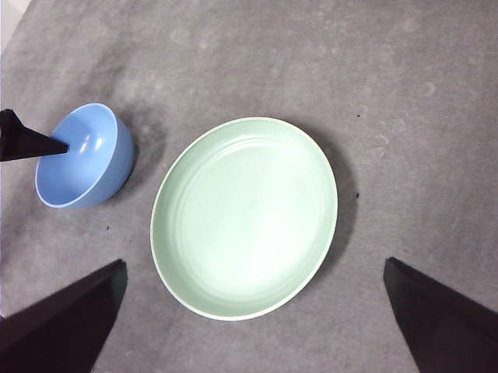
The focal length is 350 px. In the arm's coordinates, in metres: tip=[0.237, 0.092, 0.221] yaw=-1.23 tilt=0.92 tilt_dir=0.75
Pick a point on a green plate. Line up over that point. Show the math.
Green plate: at (244, 211)
Spot straight below the gripper: (367, 318)
Error right in the picture ≈ -0.107 m
Error up in the picture ≈ 0.105 m
Picture right, in the arm's axes = (cos(yaw), sin(yaw)) = (cos(-1.23), sin(-1.23)) = (0.334, -0.942)
Picture up, in the arm's axes = (-sin(yaw), cos(yaw)) = (0.942, 0.334)
Move = error right × picture right + error up × picture up = -0.107 × (0.334, -0.942) + 0.105 × (0.942, 0.334) = (0.063, 0.136) m
New position = tip + move = (0.237, 0.092) + (0.063, 0.136) = (0.300, 0.228) m
Distance to move = √(0.063² + 0.136²) = 0.150 m
Lined up before the move (within 0.02 m)? 0.150 ≥ 0.02, so no
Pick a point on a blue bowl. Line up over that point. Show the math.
Blue bowl: at (80, 178)
Spot straight below the gripper: (367, 318)
Error right in the picture ≈ -0.336 m
Error up in the picture ≈ 0.180 m
Picture right, in the arm's axes = (cos(yaw), sin(yaw)) = (cos(-1.23), sin(-1.23)) = (0.334, -0.942)
Picture up, in the arm's axes = (-sin(yaw), cos(yaw)) = (0.942, 0.334)
Move = error right × picture right + error up × picture up = -0.336 × (0.334, -0.942) + 0.180 × (0.942, 0.334) = (0.057, 0.377) m
New position = tip + move = (0.237, 0.092) + (0.057, 0.377) = (0.294, 0.469) m
Distance to move = √(0.057² + 0.377²) = 0.381 m
Lined up before the move (within 0.02 m)? 0.381 ≥ 0.02, so no
